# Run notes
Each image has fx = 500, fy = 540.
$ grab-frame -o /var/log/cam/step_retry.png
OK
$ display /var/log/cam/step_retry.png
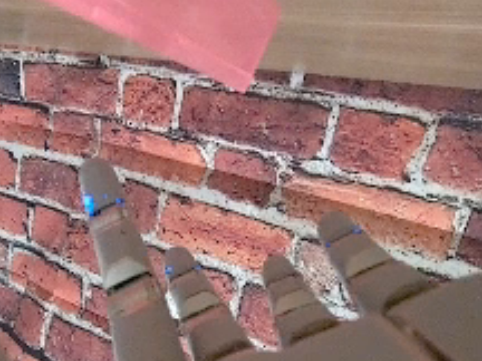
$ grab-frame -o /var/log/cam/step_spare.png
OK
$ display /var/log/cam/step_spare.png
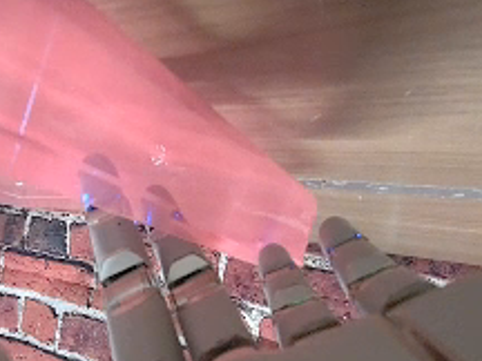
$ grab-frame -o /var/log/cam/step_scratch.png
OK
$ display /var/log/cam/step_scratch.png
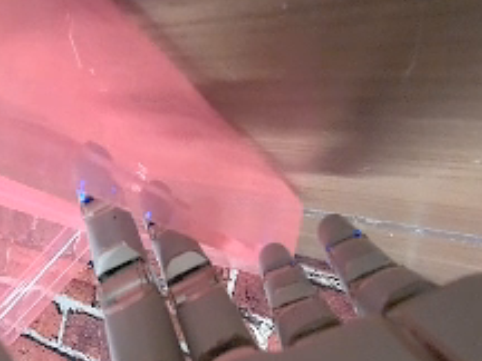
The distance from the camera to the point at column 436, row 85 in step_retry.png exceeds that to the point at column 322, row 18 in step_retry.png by 130 mm.
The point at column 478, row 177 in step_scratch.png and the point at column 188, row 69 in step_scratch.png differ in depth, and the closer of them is the point at column 188, row 69 in step_scratch.png.
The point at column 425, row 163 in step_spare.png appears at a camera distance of 243 mm.
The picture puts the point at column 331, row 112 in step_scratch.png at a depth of 154 mm.
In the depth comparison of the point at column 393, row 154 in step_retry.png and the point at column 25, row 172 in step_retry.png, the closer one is the point at column 393, row 154 in step_retry.png.
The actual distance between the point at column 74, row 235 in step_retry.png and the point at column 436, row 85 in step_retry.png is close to 493 mm.
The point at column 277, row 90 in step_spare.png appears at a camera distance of 189 mm.
